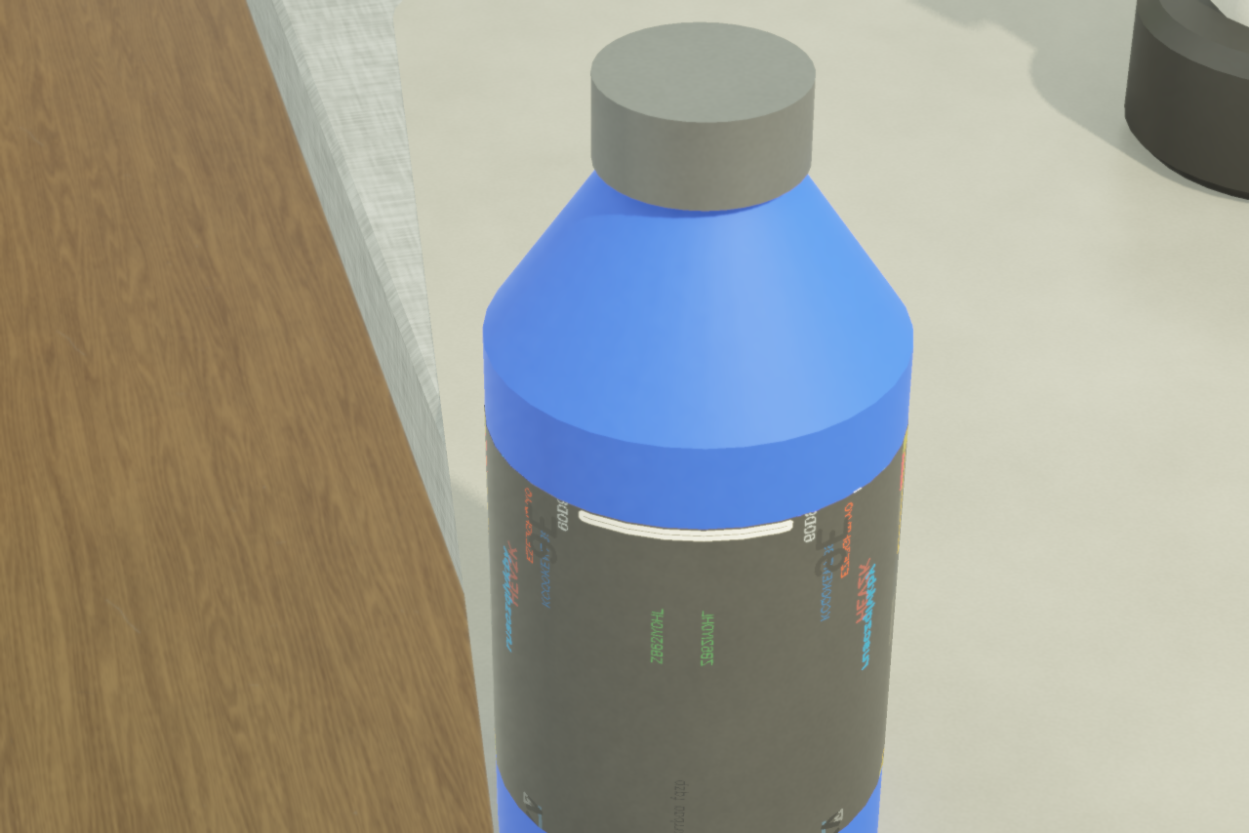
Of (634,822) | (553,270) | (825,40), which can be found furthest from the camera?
(825,40)

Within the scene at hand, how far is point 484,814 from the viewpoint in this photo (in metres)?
1.793

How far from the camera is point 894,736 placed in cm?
44.3

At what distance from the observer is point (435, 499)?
1.771ft

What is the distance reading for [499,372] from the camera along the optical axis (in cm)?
36.7

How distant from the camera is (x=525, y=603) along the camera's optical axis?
38.1 centimetres

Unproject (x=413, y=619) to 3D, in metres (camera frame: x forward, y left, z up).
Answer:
(1.969, 0.156, -0.150)

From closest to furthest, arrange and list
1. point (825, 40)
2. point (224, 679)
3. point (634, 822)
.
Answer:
point (634, 822)
point (825, 40)
point (224, 679)

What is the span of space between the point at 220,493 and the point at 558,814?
173.4cm

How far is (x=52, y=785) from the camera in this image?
1.816 m

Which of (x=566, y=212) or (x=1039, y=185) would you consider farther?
(x=1039, y=185)

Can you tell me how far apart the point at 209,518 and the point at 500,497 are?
67.92 inches

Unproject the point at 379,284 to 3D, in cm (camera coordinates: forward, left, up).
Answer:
(57.4, 5.3, 2.8)

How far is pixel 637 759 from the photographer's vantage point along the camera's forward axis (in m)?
0.383

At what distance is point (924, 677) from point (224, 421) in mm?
1773

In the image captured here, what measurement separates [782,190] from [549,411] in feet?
0.141

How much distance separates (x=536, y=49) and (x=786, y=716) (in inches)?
12.31

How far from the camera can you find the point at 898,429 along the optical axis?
1.221 feet

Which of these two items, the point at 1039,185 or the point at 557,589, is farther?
the point at 1039,185

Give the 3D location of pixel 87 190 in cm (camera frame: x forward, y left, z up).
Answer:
(251.3, 50.7, 21.3)

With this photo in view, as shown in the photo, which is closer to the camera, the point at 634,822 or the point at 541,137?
the point at 634,822

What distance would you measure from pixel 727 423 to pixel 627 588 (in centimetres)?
3.0

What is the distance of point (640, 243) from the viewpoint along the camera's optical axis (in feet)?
1.160
